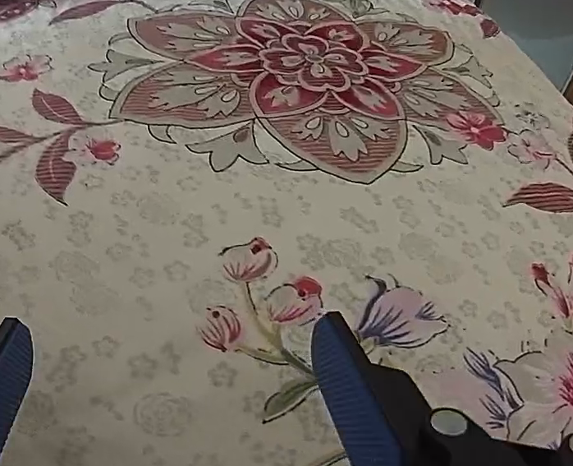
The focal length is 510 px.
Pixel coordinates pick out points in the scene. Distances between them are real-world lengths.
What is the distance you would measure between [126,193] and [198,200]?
2.6 centimetres

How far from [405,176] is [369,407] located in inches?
5.15

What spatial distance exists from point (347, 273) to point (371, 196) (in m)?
0.038

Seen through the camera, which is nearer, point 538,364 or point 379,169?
point 538,364

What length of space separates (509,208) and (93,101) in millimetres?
187

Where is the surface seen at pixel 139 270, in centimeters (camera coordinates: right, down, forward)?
(-4.7, 1.2, 15.6)

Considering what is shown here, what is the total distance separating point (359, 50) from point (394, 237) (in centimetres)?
12.4

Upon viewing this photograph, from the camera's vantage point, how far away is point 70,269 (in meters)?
0.151

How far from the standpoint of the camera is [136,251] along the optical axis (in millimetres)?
160

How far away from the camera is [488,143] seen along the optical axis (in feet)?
0.747

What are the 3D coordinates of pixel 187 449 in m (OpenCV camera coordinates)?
(-0.024, 0.058, 0.125)

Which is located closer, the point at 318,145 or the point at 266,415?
the point at 266,415

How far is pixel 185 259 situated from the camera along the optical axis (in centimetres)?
16.2

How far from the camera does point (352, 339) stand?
0.109 metres

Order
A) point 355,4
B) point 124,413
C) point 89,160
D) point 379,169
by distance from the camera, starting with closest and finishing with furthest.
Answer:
point 124,413 < point 89,160 < point 379,169 < point 355,4

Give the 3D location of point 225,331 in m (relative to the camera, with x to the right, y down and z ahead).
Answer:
(-0.018, 0.030, 0.149)

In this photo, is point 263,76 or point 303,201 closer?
point 303,201

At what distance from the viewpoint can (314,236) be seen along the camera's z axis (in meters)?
0.177

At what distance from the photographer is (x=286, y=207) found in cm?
18.3

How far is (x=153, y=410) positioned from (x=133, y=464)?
17mm

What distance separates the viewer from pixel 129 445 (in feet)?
0.400

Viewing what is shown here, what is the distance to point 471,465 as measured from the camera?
0.073 metres

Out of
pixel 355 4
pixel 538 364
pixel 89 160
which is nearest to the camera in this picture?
pixel 538 364
